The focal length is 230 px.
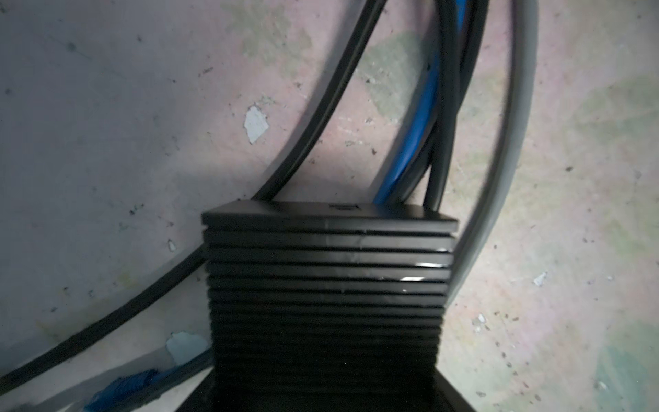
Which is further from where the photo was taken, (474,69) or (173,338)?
(173,338)

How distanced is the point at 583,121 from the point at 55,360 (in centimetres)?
23.5

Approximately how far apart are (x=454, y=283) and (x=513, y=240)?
0.101ft

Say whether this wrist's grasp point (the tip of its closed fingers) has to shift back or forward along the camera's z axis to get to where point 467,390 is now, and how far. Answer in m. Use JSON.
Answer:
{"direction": "forward", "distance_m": 0.018}

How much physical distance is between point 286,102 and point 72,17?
8.4 centimetres

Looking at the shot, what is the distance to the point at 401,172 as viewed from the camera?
0.091 metres

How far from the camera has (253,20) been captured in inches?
3.44

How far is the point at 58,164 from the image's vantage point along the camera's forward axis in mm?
95

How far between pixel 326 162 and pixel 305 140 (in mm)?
12

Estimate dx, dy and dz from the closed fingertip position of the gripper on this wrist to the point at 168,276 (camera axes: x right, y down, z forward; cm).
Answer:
(-6.2, -3.1, 0.1)

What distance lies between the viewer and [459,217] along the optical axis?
9.9 centimetres

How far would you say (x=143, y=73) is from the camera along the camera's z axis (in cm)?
9.0

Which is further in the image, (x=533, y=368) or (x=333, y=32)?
(x=533, y=368)

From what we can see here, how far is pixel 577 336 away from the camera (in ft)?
0.353

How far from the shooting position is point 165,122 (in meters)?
0.092

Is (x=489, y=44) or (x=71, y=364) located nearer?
(x=489, y=44)

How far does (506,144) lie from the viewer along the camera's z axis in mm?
93

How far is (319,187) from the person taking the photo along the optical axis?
0.097 m

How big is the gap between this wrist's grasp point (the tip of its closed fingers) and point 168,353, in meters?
0.072

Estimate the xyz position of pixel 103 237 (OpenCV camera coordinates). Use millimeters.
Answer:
(-94, 4, 100)

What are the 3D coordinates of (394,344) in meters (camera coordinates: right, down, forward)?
(0.021, 0.032, 0.066)

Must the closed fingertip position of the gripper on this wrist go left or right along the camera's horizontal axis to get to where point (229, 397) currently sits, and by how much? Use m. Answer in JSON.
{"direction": "left", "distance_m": 0.026}

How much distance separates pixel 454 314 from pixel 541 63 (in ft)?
0.331

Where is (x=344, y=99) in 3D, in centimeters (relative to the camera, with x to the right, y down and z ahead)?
(1.0, -4.7, 9.2)
